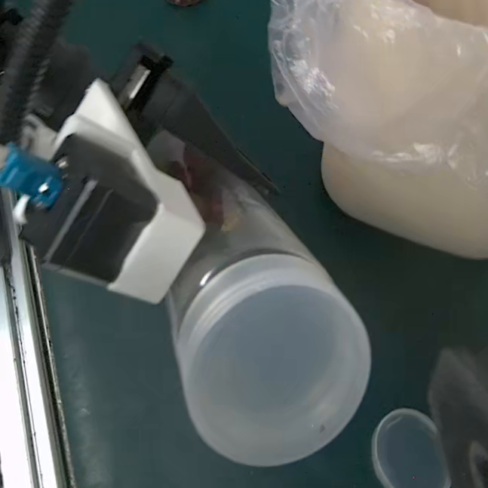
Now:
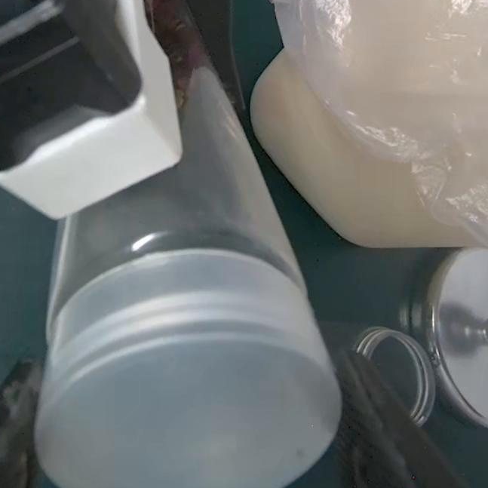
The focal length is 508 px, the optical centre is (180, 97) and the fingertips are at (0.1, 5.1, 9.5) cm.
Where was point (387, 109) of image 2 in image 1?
[400, 134]
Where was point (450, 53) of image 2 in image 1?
[406, 71]
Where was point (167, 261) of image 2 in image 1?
[218, 279]
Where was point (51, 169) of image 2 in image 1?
[138, 268]
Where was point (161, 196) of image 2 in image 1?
[209, 254]
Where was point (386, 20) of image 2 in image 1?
[357, 73]
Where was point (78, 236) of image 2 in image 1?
[175, 303]
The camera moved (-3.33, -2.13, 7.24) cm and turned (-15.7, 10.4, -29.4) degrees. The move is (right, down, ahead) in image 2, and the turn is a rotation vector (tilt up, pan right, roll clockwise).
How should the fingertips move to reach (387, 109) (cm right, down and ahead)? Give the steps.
In image 1: (400, 134)
Lens distortion: small
With the camera's turn undone = (400, 134) rotated by (15.7, -10.4, 29.4) degrees = (290, 76)
Shift in x = 290 − 387 = -97 px
Pixels from centre = 290 − 180 = 110 px
Depth = (focal length × move right − pixels from centre × move ahead) ÷ shift = (508 × (-3.33) − 110 × 7.24) ÷ (-97) = (-1691.64 − 796.4) ÷ (-97) = -2488.04 ÷ (-97) = 25.6 cm
Right of the camera = (x − centre x) × depth ÷ focal length = (387 − 180) × 25.6 ÷ 508 = 10.4 cm
Down from the camera = (y − centre y) × depth ÷ focal length = (109 − 97) × 25.6 ÷ 508 = 0.6 cm
From the fingertips = (right, down, depth) − fingertips = (10.4, 0.6, 25.6) − (0.1, 5.1, 9.5) = (10.3, -4.5, 16.1) cm
If I closed now, would that point be between the fingertips? no
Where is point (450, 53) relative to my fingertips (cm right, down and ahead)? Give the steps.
In image 1: (406, 71)
Lens distortion: small
With the camera's turn undone = (406, 71) rotated by (15.7, -10.4, 29.4) degrees = (328, 28)
Shift in x = 328 − 450 = -122 px
Pixels from centre = 328 − 180 = 148 px
Depth = (focal length × move right − pixels from centre × move ahead) ÷ shift = (508 × (-3.33) − 148 × 7.24) ÷ (-122) = (-1691.64 − 1071.52) ÷ (-122) = -2763.16 ÷ (-122) = 22.6 cm
Right of the camera ≈ 12.0 cm
Down from the camera ≈ -1.8 cm
From the fingertips = (right, down, depth) − fingertips = (12.0, -1.8, 22.6) − (0.1, 5.1, 9.5) = (11.9, -6.9, 13.1) cm
If I closed now, would that point be between the fingertips? no
